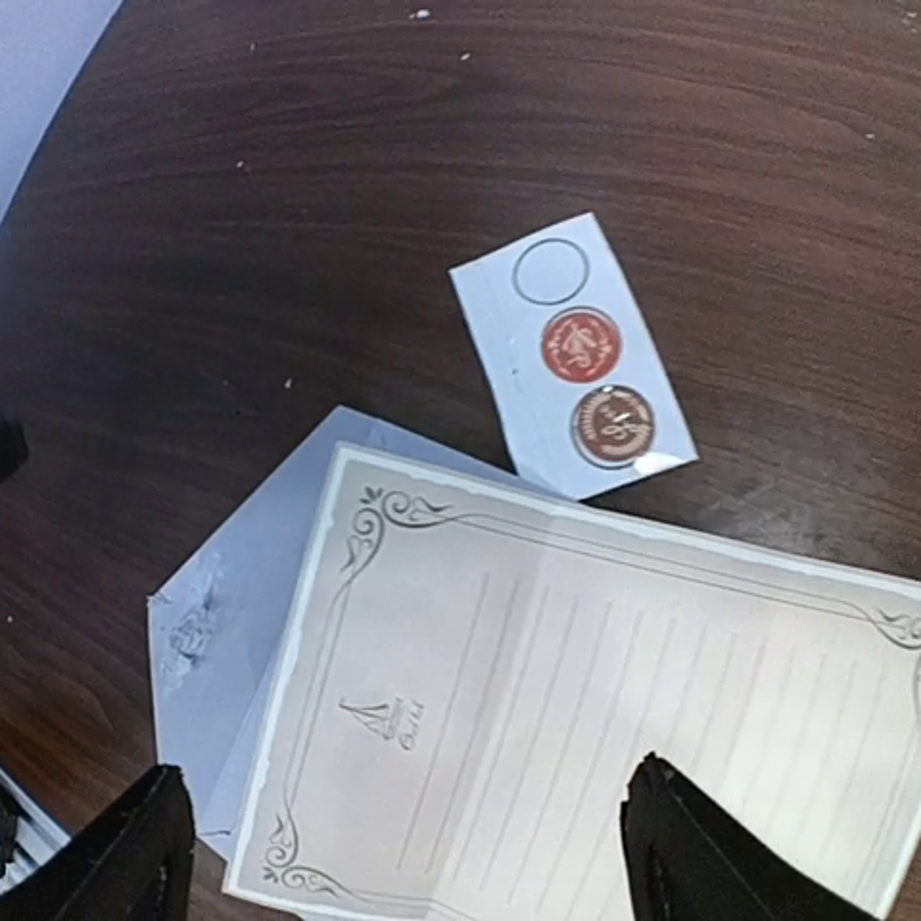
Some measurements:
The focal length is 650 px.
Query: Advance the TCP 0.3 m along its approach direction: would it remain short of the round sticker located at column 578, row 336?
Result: nope
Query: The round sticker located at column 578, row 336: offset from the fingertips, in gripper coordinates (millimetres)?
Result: right 69 mm; up 31 mm; forward 185 mm
